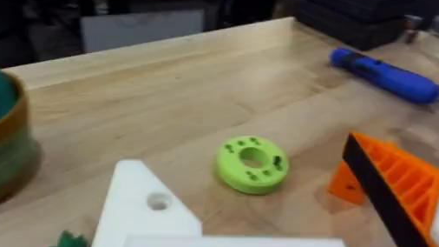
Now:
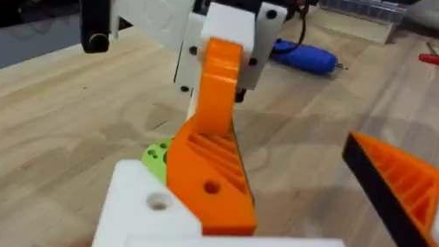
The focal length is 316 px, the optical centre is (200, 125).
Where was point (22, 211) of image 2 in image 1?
[111, 173]
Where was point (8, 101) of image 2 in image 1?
[112, 78]
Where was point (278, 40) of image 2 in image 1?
[378, 62]
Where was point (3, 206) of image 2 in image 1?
[96, 165]
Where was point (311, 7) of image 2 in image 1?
[421, 33]
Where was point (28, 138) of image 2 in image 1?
[123, 113]
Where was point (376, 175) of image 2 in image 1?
on the gripper
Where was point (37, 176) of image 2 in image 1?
[126, 147]
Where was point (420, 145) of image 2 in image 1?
out of view
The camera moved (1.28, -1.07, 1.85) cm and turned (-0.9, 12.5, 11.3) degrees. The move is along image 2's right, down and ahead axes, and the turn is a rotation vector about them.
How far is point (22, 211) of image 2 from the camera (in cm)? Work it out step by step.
Match in image 1: (111, 173)
Lens distortion: small
With the camera's turn undone = (111, 173) rotated by (0.9, -12.5, -11.3) degrees = (43, 197)
Disparity in x = 43 - 22 = 21 px
Pixels from centre = 43 - 200 = -157 px
Depth = (focal length * move right - pixels from centre * move ahead) / disparity = (316 * 1.28 - (-157) * 1.85) / 21 = (404.48 - (-290.45)) / 21 = 694.93 / 21 = 33.1 cm
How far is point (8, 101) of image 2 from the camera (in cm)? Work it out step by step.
Match in image 1: (112, 78)
Lens distortion: small
With the camera's turn undone = (112, 78) rotated by (0.9, -12.5, -11.3) degrees = (23, 95)
Disparity in x = 23 - 8 = 15 px
Pixels from centre = 23 - 200 = -177 px
Depth = (focal length * move right - pixels from centre * move ahead) / disparity = (316 * 1.28 - (-177) * 1.85) / 15 = (404.48 - (-327.45)) / 15 = 731.93 / 15 = 48.8 cm
